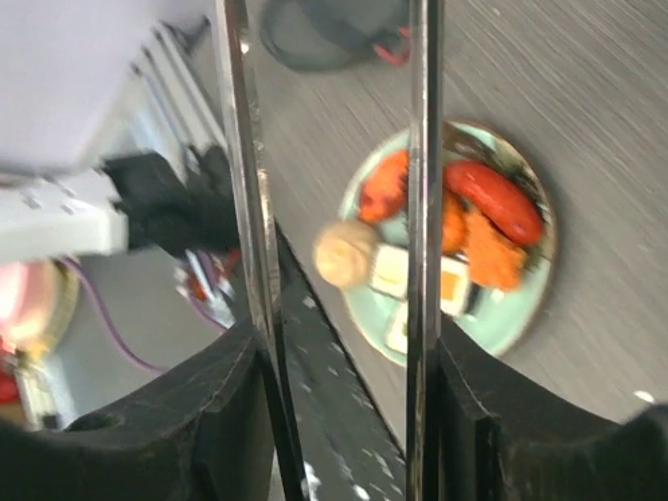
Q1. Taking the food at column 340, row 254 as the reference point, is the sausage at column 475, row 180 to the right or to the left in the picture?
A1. right

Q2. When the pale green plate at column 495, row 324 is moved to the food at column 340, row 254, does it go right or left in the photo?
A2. left

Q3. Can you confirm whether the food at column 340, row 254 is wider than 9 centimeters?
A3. Nope.

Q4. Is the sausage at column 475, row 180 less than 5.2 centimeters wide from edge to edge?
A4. Yep.

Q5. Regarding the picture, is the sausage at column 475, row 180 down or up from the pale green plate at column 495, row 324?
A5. up

